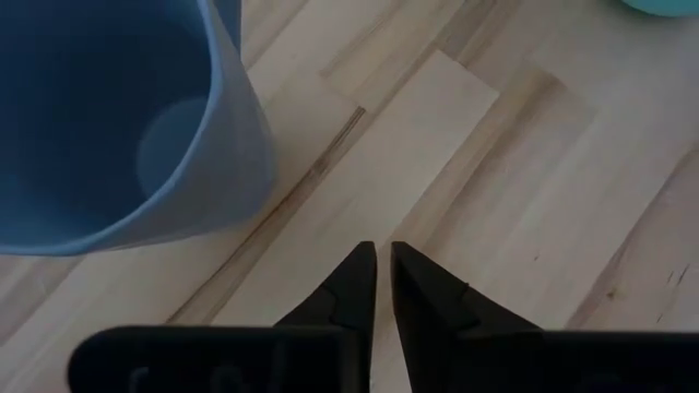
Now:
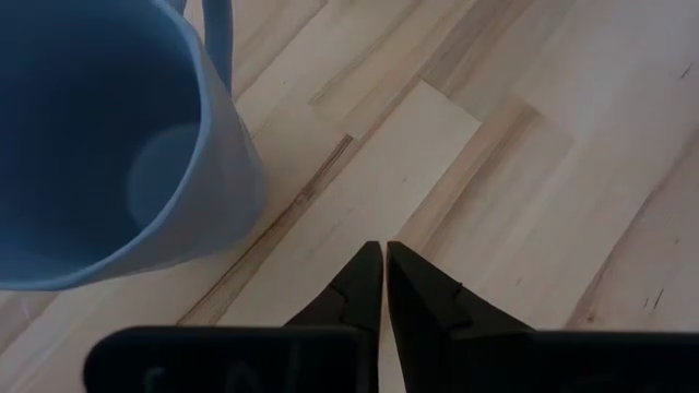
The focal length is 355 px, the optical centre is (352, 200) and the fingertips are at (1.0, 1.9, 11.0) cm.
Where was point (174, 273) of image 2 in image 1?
[187, 245]
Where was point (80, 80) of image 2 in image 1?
[85, 46]
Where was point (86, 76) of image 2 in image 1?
[92, 43]
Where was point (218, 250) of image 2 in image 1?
[227, 226]
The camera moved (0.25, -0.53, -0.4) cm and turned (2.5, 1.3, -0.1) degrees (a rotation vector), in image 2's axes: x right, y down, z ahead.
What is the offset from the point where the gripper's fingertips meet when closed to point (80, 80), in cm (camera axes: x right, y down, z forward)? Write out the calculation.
Same point in image 1: (85, 46)
Lens distortion: small
Without the rotation = (85, 46) rotated by (-2.5, -1.3, 0.1) degrees = (77, 61)
Parallax in y = 61 - 80 = -19 px
Pixels from centre = 61 - 200 = -139 px
Depth = (focal length × move down - pixels from centre × move ahead) / parallax = (355 × (-0.53) - (-139) × (-0.4)) / (-19) = (-188.15 - 55.6) / (-19) = -243.75 / (-19) = 12.8 cm
Right of the camera ≈ -10.0 cm
Down from the camera ≈ -4.4 cm
Offset = (right, down, depth) - fingertips = (-10.0, -4.4, 12.8) - (1.0, 1.9, 11.0) = (-11.0, -6.3, 1.8) cm
Would closing now pinch that exact spot? no
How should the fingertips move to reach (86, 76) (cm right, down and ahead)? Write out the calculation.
Same point in image 1: (92, 43)
Lens distortion: small
Without the rotation = (92, 43) rotated by (-2.5, -1.3, 0.1) degrees = (85, 58)
Parallax in y = 58 - 76 = -18 px
Pixels from centre = 58 - 200 = -142 px
Depth = (focal length × move down - pixels from centre × move ahead) / parallax = (355 × (-0.53) - (-142) × (-0.4)) / (-18) = (-188.15 - 56.8) / (-18) = -244.95 / (-18) = 13.6 cm
Right of the camera = (x - centre x) × depth / focal length = (86 - 352) × 13.6 / 355 = -10.2 cm
Down from the camera = (y - centre y) × depth / focal length = (76 - 200) × 13.6 / 355 = -4.8 cm
Offset = (right, down, depth) - fingertips = (-10.2, -4.8, 13.6) - (1.0, 1.9, 11.0) = (-11.2, -6.7, 2.6) cm
Would closing now pinch that exact spot? no
